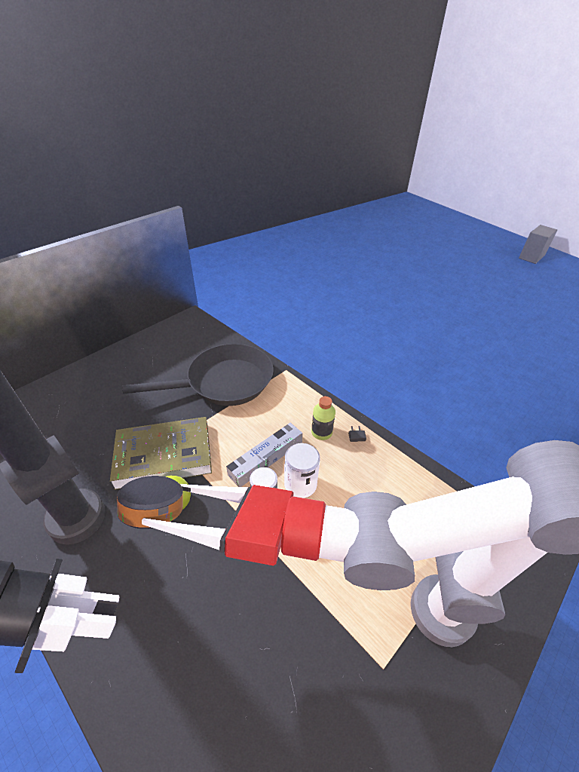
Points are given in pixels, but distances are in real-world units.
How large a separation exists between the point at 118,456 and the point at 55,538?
20.1 cm

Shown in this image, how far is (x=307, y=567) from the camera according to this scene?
76.6cm

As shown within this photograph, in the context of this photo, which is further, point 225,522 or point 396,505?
point 225,522

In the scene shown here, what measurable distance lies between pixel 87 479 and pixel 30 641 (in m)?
0.64

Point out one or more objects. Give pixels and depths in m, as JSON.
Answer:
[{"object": "book", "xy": [161, 451], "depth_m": 0.914}, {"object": "can", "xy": [149, 500], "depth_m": 0.509}]

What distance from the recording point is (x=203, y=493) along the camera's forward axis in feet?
1.89

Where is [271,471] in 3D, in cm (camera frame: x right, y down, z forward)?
(-3.6, 16.6, 76.4)

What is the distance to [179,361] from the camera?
1.20 meters

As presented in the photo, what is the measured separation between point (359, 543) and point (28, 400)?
1011 mm

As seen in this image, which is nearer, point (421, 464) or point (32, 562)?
point (32, 562)

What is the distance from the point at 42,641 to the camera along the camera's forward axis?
1.080 feet

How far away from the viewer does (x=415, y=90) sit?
11.869 ft

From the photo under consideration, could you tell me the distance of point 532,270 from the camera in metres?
3.08

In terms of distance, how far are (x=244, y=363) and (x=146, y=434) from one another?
0.37 metres

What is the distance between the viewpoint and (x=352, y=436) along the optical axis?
0.98 metres

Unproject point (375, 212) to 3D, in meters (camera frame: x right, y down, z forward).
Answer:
(0.845, -1.715, 3.881)

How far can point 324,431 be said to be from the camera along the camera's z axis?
3.170ft

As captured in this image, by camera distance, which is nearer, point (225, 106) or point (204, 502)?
point (204, 502)
